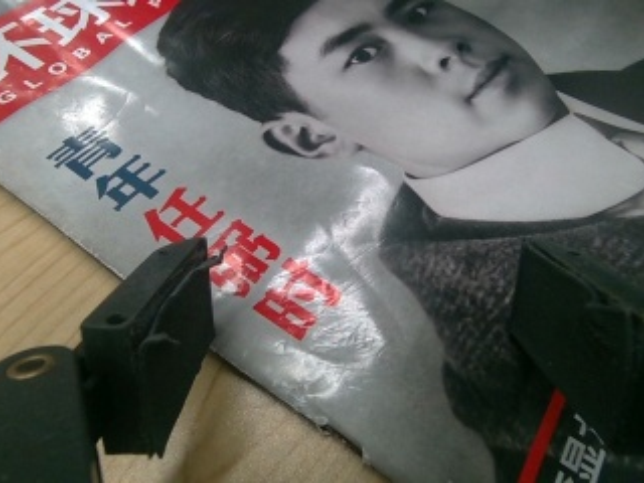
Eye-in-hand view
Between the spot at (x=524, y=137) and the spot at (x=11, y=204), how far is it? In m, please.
Best guess: 0.155 metres.
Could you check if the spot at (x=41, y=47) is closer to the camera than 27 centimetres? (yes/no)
Yes
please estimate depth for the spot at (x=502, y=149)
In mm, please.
I'd estimate 131 millimetres.
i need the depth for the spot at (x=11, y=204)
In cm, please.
It's roughly 12.6 centimetres from the lens.
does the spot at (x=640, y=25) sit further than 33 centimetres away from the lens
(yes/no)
No
